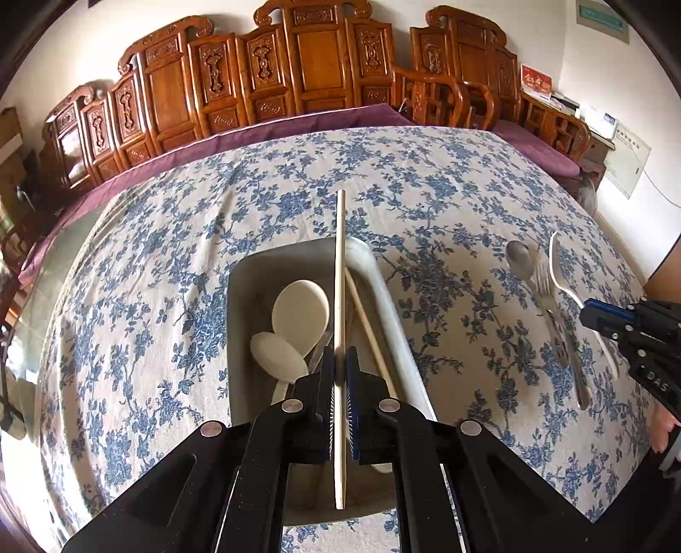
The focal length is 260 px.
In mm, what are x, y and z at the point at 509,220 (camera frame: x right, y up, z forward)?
(252, 104, 321)

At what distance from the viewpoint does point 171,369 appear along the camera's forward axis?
8.22 inches

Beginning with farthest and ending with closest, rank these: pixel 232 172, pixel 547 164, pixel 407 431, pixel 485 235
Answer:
pixel 547 164 → pixel 232 172 → pixel 485 235 → pixel 407 431

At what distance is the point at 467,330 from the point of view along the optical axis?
0.23 m

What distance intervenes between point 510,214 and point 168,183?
65.1 cm

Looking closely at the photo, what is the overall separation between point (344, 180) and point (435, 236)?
17.1 centimetres

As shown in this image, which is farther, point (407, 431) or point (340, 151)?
point (340, 151)

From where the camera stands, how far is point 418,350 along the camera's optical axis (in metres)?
0.22

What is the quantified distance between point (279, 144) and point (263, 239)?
311mm

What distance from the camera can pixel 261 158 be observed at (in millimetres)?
450

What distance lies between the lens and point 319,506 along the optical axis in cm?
14.3

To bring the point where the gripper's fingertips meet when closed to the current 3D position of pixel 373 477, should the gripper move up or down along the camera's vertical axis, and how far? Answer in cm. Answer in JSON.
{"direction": "down", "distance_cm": 10.4}

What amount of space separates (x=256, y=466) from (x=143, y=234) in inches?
17.78

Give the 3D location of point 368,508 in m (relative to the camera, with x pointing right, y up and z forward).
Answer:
(0.021, -0.159, 0.140)

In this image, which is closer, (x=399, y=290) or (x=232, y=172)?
(x=399, y=290)

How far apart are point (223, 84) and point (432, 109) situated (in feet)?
2.90

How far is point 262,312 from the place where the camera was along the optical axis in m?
0.24

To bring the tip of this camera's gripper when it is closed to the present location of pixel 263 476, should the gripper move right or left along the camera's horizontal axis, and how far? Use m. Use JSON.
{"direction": "left", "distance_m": 0.017}

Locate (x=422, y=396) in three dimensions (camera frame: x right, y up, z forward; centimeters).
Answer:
(5.0, -6.5, 14.5)

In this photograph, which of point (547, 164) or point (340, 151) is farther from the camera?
point (547, 164)

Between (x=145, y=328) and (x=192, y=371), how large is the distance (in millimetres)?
96

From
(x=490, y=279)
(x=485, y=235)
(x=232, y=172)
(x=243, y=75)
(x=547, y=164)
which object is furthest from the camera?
(x=243, y=75)

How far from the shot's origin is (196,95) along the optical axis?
0.79m

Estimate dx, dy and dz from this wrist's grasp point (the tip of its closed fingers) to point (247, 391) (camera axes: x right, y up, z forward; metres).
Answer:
(-0.069, -0.041, 0.046)

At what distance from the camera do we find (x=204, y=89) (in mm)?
786

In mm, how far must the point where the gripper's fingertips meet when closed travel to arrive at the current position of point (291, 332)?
94

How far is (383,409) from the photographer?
2.77 inches
